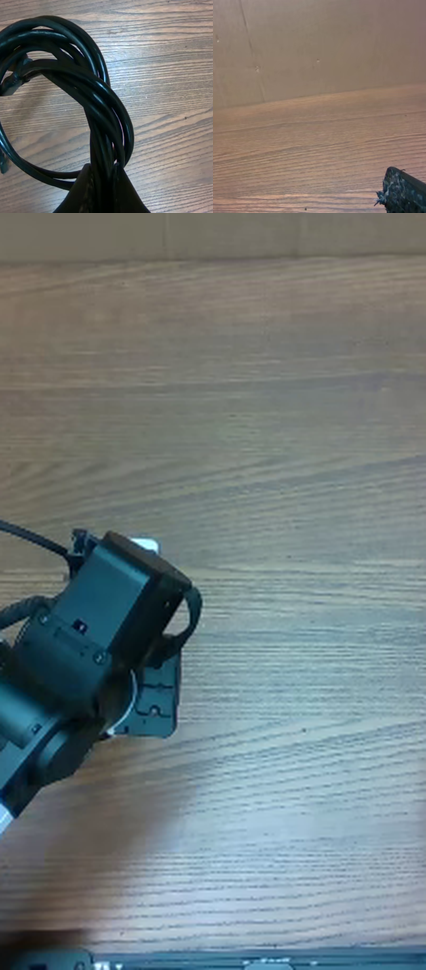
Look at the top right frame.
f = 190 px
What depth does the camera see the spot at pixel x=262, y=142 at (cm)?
43 centimetres
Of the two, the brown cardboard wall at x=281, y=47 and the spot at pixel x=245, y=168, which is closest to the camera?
the spot at pixel x=245, y=168
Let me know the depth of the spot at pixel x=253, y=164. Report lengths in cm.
37 centimetres
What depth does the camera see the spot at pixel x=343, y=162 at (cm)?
35 centimetres
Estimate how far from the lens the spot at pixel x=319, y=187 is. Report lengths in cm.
31 centimetres
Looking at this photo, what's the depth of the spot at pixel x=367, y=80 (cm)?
62 centimetres
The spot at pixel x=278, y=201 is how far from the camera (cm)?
29 centimetres
